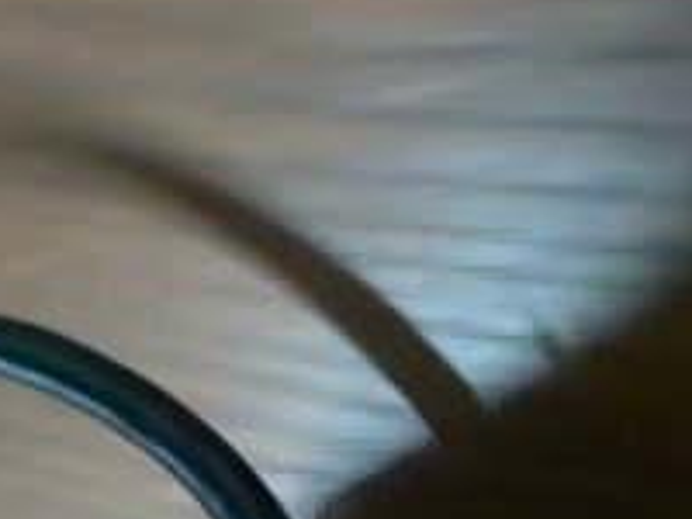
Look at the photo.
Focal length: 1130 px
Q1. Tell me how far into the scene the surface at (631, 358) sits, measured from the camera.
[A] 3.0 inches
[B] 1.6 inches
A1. [A] 3.0 inches

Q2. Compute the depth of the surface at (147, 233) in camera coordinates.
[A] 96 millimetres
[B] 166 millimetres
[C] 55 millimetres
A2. [A] 96 millimetres

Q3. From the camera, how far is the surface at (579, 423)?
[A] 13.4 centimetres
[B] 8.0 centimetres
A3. [B] 8.0 centimetres

